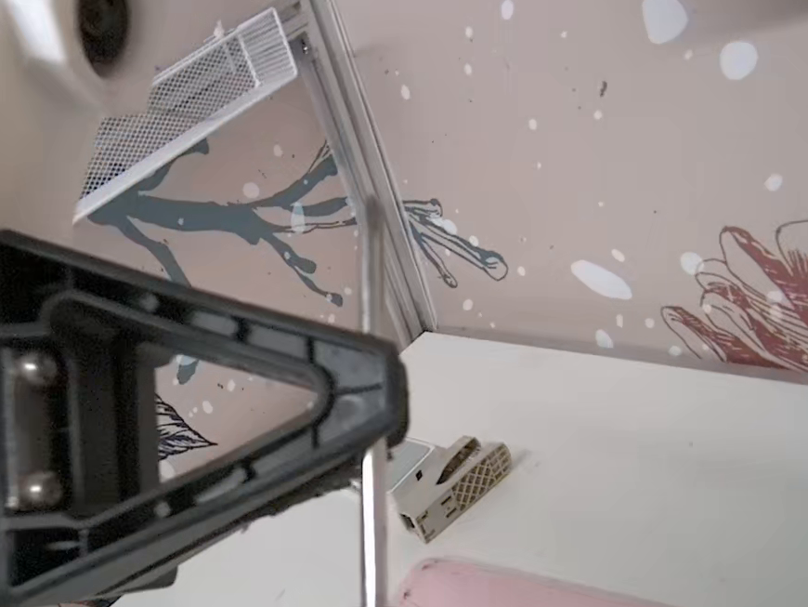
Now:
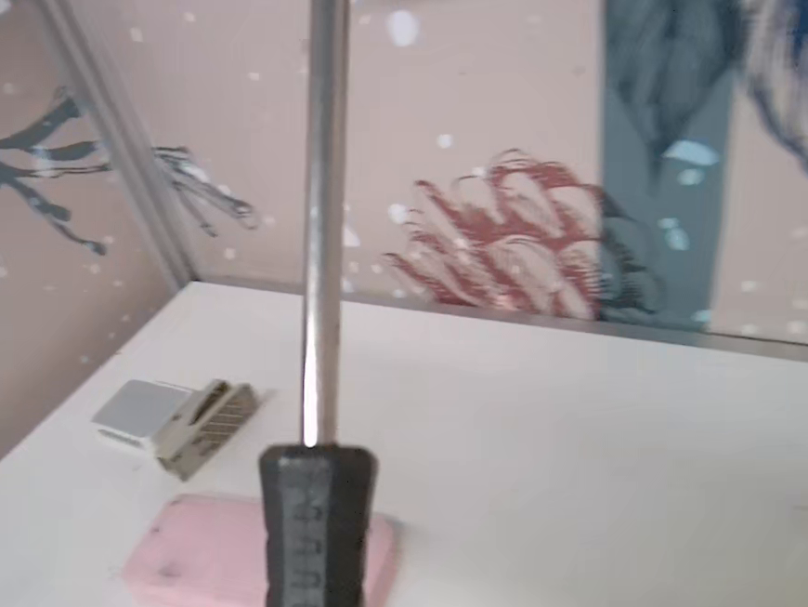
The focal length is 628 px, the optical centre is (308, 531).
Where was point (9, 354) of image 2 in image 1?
[246, 398]
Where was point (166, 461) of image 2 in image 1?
[411, 520]
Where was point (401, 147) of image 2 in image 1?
[710, 190]
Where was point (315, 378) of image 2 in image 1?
moved
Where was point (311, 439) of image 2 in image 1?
moved
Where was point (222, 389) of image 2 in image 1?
[472, 447]
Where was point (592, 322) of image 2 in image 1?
out of view
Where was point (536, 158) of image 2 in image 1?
out of view
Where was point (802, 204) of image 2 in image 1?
out of view
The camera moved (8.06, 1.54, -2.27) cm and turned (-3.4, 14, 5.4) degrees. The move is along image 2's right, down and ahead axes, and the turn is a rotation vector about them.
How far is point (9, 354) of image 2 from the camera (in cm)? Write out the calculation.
Same point in image 1: (246, 398)
Lens distortion: small, but non-square pixels can throw off triangulation
Estimated depth ≈ 74.9 cm
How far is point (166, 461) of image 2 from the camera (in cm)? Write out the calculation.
Same point in image 1: (411, 520)
Lens distortion: small
Without the rotation = (411, 520) rotated by (3.4, -14, -5.4) degrees = (254, 480)
Parallax in x = 254 - 166 = 88 px
Pixels from centre = 254 - 308 = -54 px
Depth = (focal length · move right - pixels from centre · move ahead) / parallax = (628 · 8.06 - (-54) · (-2.27)) / 88 = (5061.68 - 122.58) / 88 = 4939.1 / 88 = 56.1 cm
